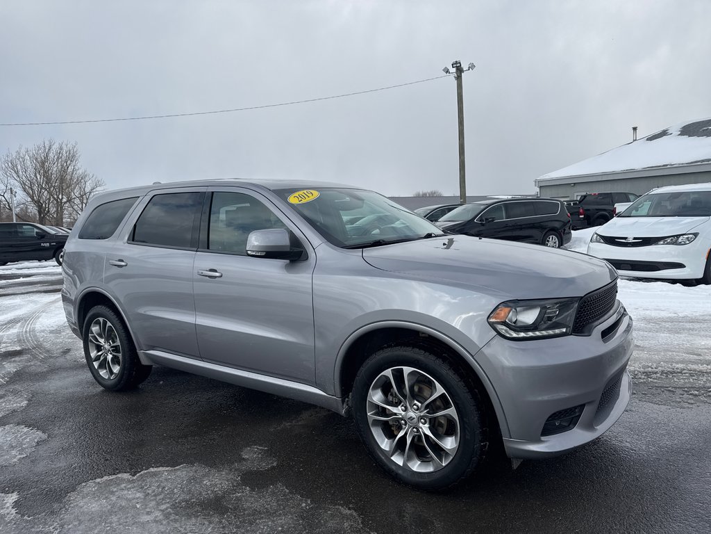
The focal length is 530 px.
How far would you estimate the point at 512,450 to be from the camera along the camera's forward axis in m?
2.68

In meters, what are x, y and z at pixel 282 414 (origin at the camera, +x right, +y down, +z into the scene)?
(-0.56, 1.14, 4.12)

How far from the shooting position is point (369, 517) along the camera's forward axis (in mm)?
2725

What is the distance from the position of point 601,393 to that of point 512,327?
0.62 m

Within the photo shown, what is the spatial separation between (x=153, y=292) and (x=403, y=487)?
96.5 inches

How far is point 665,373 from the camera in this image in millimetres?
4609

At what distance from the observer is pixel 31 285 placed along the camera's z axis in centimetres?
1284

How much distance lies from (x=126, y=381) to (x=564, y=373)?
12.0ft

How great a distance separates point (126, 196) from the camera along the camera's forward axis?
15.9 feet

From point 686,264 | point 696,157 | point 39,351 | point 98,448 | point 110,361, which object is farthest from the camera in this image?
point 696,157

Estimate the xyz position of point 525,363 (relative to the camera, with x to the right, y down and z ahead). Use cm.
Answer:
(82, 46, 257)

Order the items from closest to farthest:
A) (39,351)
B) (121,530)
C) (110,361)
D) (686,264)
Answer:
(121,530), (110,361), (39,351), (686,264)

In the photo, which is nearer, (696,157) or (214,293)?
(214,293)

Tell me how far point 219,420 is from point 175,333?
741 millimetres

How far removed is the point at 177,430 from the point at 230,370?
2.06 ft

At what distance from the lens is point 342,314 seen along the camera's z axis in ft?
10.2

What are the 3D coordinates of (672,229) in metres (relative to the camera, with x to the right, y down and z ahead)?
(5.12, -0.60, 8.60)

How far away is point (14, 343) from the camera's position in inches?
263

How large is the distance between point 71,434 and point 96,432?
18 cm

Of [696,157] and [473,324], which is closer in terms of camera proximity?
[473,324]

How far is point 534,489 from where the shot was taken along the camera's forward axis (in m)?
2.94

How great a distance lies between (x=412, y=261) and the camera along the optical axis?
122 inches

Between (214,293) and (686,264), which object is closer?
(214,293)
